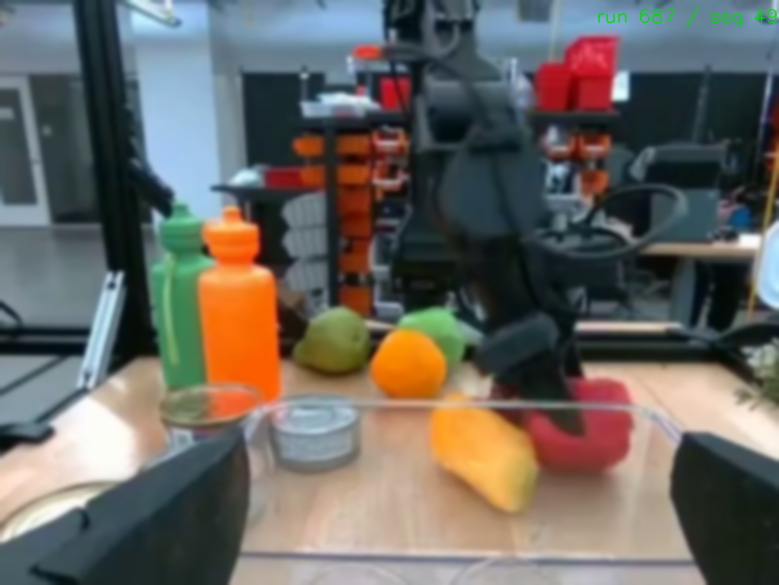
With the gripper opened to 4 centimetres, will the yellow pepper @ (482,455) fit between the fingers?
Nope
